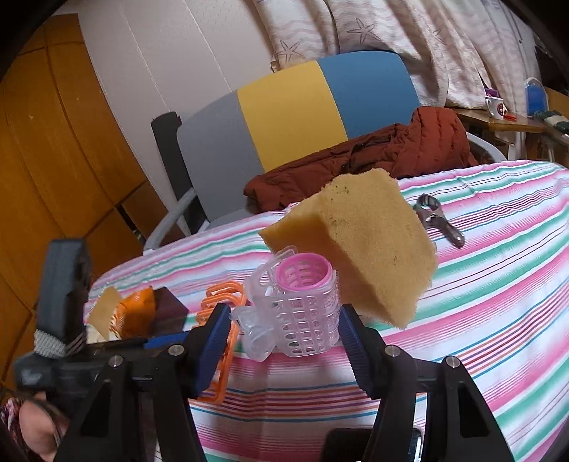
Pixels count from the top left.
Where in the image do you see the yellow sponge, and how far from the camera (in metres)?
(359, 242), 0.107 m
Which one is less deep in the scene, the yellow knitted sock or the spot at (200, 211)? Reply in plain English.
I can't see the yellow knitted sock here.
